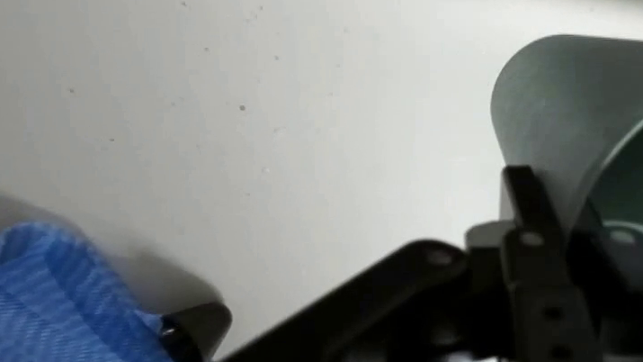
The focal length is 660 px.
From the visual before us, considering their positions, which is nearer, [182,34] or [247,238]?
[182,34]

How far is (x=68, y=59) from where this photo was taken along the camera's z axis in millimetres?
323

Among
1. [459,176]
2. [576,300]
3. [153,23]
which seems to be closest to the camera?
[576,300]

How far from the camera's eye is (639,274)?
0.110 meters

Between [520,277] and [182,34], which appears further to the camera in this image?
[182,34]

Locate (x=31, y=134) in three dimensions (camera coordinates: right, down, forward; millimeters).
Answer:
(-134, -23, 334)

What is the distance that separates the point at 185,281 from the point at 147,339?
0.106ft

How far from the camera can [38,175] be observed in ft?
1.113

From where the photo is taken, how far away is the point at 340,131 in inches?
13.17

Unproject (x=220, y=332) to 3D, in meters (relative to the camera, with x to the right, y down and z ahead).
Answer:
(-0.049, 0.076, 0.352)

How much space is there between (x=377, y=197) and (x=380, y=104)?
0.162 ft

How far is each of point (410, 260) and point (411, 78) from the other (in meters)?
0.220

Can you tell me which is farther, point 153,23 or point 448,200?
point 448,200

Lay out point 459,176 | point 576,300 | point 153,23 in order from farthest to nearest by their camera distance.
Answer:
point 459,176
point 153,23
point 576,300

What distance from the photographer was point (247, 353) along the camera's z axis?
10.1 cm

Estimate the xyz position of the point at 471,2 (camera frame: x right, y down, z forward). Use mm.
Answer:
(74, -88, 315)

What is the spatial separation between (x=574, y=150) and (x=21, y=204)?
0.930 feet

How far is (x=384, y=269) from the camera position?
0.118 metres

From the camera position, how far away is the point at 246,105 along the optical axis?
13.00 inches

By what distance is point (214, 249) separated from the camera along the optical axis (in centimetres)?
35.3

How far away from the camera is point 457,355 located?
124 mm

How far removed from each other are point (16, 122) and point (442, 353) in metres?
0.271

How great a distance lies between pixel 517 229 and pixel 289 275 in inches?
9.42
